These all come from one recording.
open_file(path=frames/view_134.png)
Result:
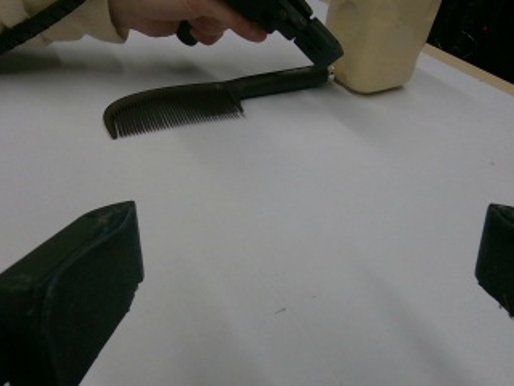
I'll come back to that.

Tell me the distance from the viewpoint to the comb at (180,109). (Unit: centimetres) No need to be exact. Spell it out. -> Twenty-nine centimetres.
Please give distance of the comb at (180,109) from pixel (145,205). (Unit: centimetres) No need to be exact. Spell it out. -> Eleven centimetres.
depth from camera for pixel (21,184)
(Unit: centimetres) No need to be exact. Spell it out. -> Twenty-two centimetres.
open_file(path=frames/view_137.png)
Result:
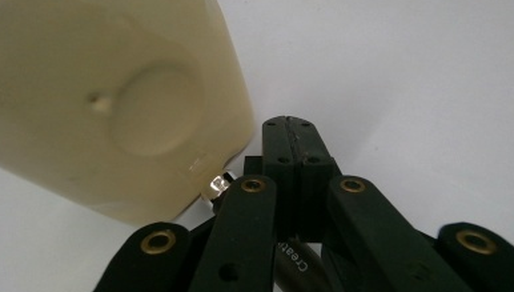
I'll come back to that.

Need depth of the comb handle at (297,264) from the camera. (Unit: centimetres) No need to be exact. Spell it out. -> Nine centimetres.
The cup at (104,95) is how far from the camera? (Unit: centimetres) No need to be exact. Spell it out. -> Eight centimetres.
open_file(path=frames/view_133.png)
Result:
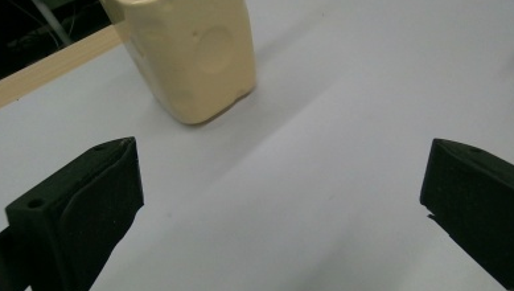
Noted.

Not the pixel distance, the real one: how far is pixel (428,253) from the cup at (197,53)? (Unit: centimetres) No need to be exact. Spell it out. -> Nineteen centimetres.
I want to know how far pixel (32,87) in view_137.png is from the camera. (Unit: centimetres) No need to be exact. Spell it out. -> Six centimetres.
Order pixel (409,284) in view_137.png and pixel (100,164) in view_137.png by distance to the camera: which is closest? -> Pixel (409,284) in view_137.png.
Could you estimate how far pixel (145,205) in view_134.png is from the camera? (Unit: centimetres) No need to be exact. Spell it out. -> Twenty-two centimetres.
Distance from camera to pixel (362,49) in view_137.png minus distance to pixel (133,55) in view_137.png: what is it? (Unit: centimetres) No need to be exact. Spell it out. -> Ten centimetres.
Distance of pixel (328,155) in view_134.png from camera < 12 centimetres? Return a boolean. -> False
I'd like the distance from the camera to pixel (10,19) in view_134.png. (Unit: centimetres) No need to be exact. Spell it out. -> Twenty-nine centimetres.
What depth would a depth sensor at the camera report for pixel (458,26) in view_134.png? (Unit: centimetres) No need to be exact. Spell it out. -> One hundred fifty centimetres.
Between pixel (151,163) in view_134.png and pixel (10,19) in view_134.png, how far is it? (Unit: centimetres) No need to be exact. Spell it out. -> Eighteen centimetres.
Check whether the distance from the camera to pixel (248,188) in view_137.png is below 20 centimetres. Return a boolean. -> True
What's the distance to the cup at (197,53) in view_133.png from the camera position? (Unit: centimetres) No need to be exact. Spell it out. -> Nineteen centimetres.
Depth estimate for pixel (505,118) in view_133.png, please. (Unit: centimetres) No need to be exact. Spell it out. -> Twenty-one centimetres.
